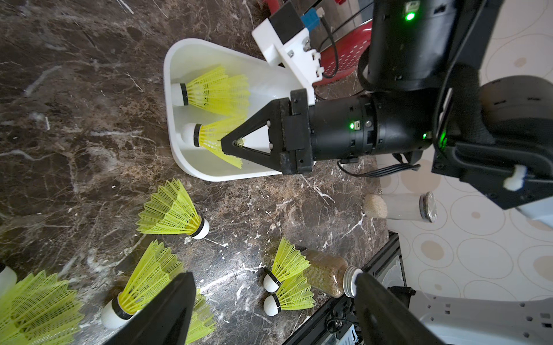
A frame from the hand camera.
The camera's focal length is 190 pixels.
<question>To place the shuttlecock located at x=158, y=267 at the spice jar located at x=331, y=276, which direction across the image would it travel, left or right?
(A) left
(B) right</question>
<answer>B</answer>
<question>Tell me whether the shuttlecock located at x=158, y=267 has to head closer to the camera or farther from the camera to reach the spice jar located at x=331, y=276.
(A) farther
(B) closer</question>
<answer>A</answer>
